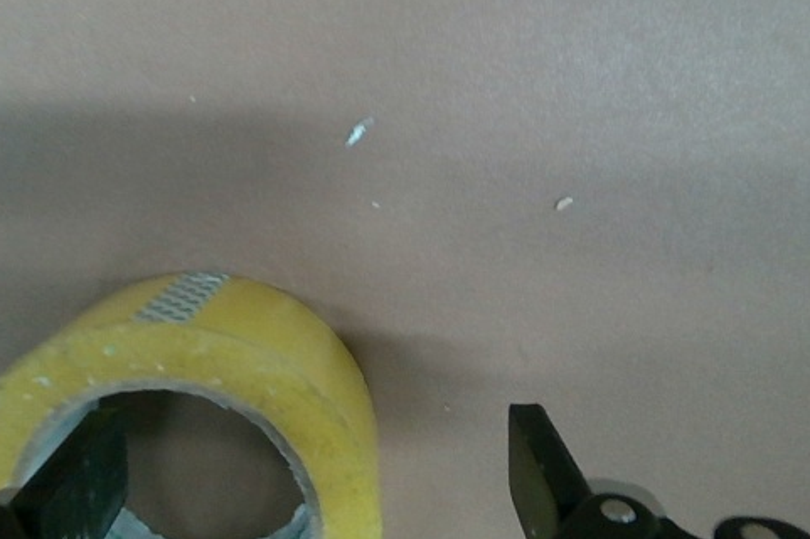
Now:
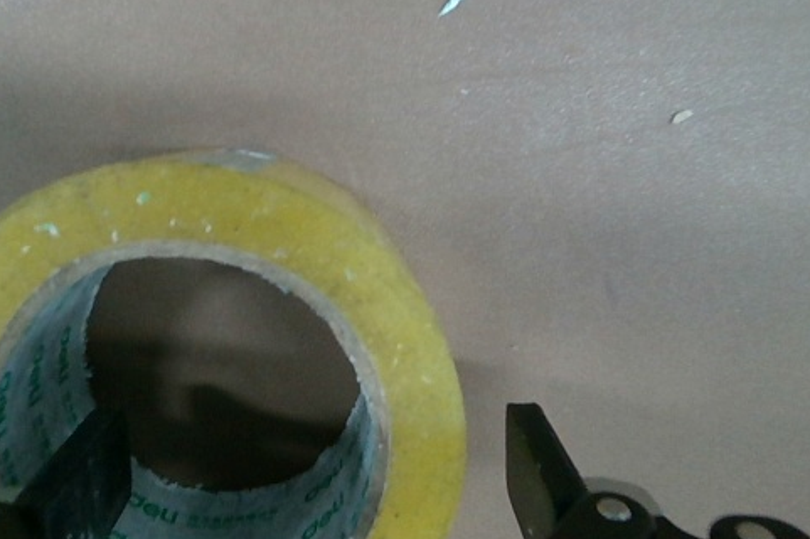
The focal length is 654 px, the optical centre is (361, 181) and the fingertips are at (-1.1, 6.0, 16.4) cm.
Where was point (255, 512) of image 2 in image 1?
out of view
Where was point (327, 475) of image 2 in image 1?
[298, 530]
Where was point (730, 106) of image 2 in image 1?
[604, 189]
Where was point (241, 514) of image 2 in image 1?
out of view
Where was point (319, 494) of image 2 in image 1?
out of view
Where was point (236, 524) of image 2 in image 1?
out of view
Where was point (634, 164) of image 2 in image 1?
[527, 246]
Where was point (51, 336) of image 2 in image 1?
[55, 447]
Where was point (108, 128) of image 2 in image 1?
[92, 267]
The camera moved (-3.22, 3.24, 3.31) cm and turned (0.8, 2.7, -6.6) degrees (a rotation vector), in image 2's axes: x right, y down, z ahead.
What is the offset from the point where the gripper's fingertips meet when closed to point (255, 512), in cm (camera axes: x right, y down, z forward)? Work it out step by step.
Same point in image 1: out of view, so can't triangulate
Estimated depth ≈ 16.6 cm
Right of the camera = (x − centre x) × depth / focal length = (255 − 361) × 16.6 / 654 = -2.7 cm
Down from the camera = (y − centre y) × depth / focal length = (512 − 181) × 16.6 / 654 = 8.4 cm
From the fingertips = (right, down, depth) − fingertips = (-2.7, 8.4, 16.6) − (-1.1, 6.0, 16.4) = (-1.6, 2.4, 0.2) cm
Between the fingers? no
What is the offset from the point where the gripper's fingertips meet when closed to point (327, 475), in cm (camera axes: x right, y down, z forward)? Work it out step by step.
Same point in image 1: (298, 530)
Lens distortion: small
With the camera's turn undone = (298, 530) rotated by (-0.8, -2.7, 6.6) degrees = (225, 533)
Shift in x = 225 − 327 = -102 px
Pixels from centre = 225 − 361 = -136 px
Depth = (focal length × move right − pixels from centre × move ahead) / shift = (654 × (-3.22) − (-136) × 3.31) / (-102) = (-2105.88 − (-450.16)) / (-102) = -1655.72 / (-102) = 16.2 cm
Right of the camera = (x − centre x) × depth / focal length = (327 − 361) × 16.2 / 654 = -0.8 cm
Down from the camera = (y − centre y) × depth / focal length = (475 − 181) × 16.2 / 654 = 7.3 cm
From the fingertips = (right, down, depth) − fingertips = (-0.8, 7.3, 16.2) − (-1.1, 6.0, 16.4) = (0.3, 1.3, -0.2) cm
Between the fingers? maybe
